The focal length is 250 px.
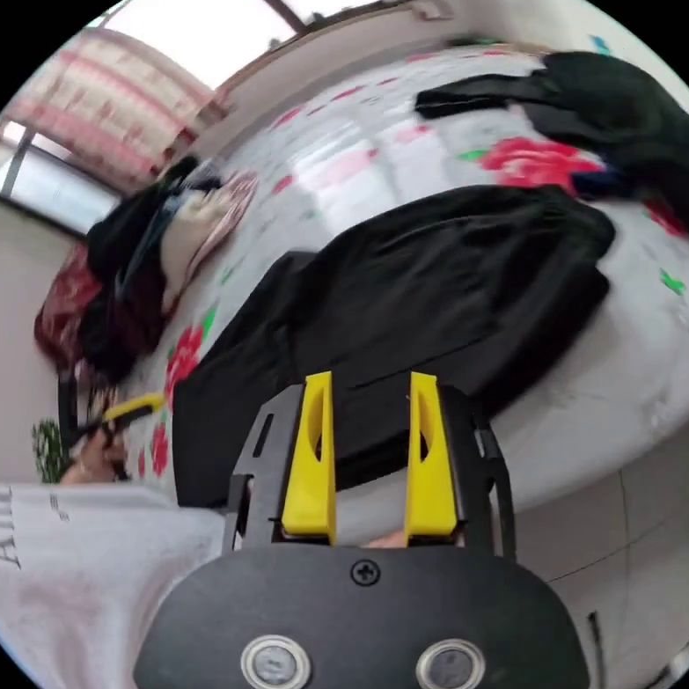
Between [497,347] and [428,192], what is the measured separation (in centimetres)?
30.6

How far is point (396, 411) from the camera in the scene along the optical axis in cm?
22.7

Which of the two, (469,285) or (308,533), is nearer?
(308,533)

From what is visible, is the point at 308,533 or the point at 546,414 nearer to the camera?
the point at 308,533

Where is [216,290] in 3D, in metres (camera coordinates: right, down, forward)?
(-0.331, -0.146, 0.592)

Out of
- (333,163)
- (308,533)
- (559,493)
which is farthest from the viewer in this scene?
(333,163)

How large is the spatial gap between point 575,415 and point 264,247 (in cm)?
61.6

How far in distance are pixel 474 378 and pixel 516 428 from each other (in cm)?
7.6

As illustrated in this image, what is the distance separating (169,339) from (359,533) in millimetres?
780

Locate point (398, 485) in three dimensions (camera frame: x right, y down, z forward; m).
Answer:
(0.054, 0.142, 0.221)

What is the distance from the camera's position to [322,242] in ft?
1.414

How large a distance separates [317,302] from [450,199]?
0.734 feet

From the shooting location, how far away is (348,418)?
0.831ft

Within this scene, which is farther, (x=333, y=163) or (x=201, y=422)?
(x=333, y=163)

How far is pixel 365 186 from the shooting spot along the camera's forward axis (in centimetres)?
44.2

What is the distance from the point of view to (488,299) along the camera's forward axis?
0.219 m

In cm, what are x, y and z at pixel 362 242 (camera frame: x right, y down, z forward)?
(2.3, -14.1, 32.9)

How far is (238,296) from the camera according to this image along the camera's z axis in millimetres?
512

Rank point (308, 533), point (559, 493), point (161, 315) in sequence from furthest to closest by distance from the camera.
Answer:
point (161, 315)
point (559, 493)
point (308, 533)

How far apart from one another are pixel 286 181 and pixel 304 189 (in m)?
0.137

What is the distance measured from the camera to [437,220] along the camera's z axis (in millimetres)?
277

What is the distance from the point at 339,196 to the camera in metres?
0.469

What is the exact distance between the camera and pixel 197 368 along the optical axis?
484 mm
